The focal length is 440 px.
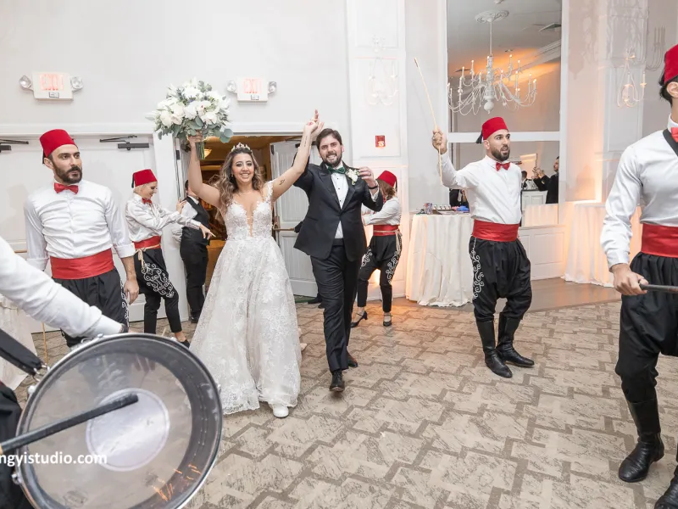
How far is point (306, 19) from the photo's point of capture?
5.26 m

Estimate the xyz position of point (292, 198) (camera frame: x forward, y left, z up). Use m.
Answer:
(5.96, 0.63, 0.76)

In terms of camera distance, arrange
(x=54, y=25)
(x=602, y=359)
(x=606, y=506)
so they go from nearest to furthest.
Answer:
(x=606, y=506), (x=602, y=359), (x=54, y=25)

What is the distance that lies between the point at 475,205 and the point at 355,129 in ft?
8.22

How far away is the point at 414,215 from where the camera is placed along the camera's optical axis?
5.77 meters

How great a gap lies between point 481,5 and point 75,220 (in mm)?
5940

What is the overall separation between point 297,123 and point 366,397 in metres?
3.54

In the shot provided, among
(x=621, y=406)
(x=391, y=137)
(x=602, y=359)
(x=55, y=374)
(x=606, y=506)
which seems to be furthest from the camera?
(x=391, y=137)

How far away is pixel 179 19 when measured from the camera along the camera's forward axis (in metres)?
4.78

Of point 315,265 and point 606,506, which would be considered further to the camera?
point 315,265

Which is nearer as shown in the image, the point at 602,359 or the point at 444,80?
the point at 602,359

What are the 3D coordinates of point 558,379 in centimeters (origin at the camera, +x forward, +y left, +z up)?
(315, -153, -88)

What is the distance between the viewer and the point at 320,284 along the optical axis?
2.96 metres

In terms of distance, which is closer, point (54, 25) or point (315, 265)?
point (315, 265)

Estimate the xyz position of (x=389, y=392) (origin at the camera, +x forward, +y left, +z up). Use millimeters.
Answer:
(3015, -339, -934)

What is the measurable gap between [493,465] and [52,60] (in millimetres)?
5236

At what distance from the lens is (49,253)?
271 centimetres

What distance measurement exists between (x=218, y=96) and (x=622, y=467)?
2859 millimetres

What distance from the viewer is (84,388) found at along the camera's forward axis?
3.00 feet

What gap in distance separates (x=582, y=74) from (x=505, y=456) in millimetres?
6207

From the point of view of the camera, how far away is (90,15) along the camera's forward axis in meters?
4.48

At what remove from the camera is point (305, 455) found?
230cm

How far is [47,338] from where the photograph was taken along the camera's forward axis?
4625 mm
